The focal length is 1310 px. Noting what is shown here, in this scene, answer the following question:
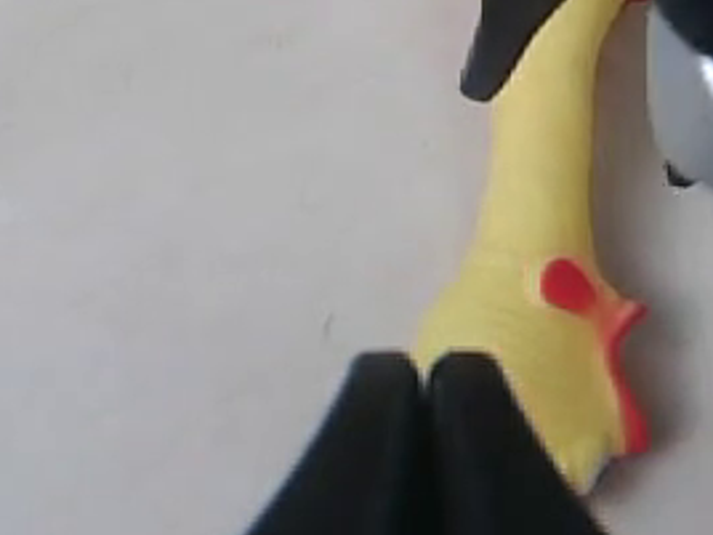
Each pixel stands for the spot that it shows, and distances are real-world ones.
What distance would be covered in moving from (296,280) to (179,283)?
0.102ft

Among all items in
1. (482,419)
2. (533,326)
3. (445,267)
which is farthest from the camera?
(445,267)

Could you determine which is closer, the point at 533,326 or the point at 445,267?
the point at 533,326

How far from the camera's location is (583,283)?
30.4 centimetres

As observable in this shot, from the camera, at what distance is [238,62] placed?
386 mm

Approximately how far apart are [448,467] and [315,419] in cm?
23.9

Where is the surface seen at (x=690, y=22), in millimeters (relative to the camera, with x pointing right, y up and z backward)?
(28, 20, -107)

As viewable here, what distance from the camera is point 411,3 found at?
1.284 ft

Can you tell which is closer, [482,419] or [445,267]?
[482,419]

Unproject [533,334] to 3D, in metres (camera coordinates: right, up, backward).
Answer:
(0.040, -0.015, -0.298)

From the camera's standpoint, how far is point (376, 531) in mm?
87

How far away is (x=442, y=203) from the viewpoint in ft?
1.175

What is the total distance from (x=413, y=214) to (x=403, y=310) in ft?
0.094

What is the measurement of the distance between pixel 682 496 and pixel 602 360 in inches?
1.63

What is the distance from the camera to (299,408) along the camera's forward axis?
0.334m

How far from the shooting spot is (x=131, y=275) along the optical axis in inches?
13.96

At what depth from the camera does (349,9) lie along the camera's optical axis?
39.2cm

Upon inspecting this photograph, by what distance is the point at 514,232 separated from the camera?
0.309m

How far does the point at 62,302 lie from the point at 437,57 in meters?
0.126

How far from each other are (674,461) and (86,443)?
143mm

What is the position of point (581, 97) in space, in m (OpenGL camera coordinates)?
(0.056, 0.042, -0.320)

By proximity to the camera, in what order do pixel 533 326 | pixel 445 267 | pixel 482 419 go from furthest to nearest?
pixel 445 267 > pixel 533 326 > pixel 482 419
